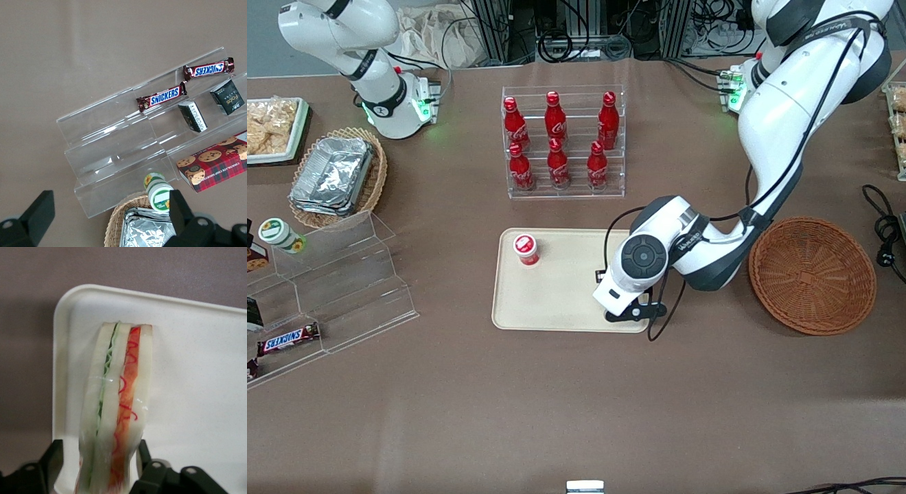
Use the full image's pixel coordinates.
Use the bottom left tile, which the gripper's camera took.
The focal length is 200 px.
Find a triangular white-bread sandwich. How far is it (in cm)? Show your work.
Location: (118, 407)
Opposite edges: (83, 405), (147, 413)
Size in the image = √((147 − 83)² + (413 − 405)²) = 64 px
Physical size ≈ 4.6 cm
Depth = focal length × physical size ÷ size in the image = 200 × 4.6 ÷ 64 = 14.4 cm
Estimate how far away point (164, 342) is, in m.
0.202
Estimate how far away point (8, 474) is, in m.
0.255
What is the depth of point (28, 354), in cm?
20.5
